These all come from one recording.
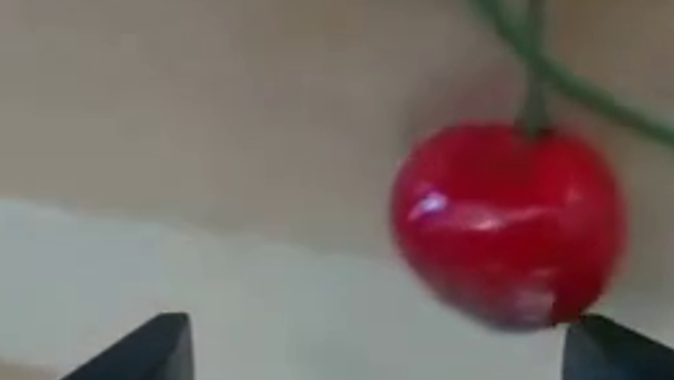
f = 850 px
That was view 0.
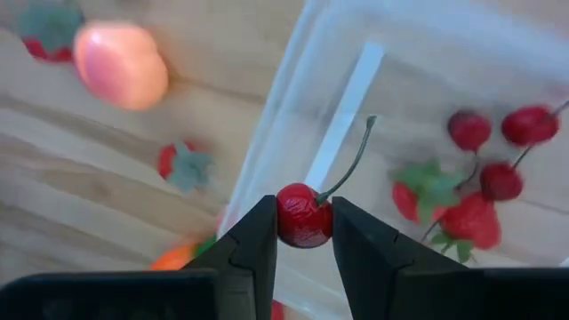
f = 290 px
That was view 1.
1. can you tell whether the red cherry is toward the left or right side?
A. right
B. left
A.
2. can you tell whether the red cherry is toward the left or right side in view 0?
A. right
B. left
A.
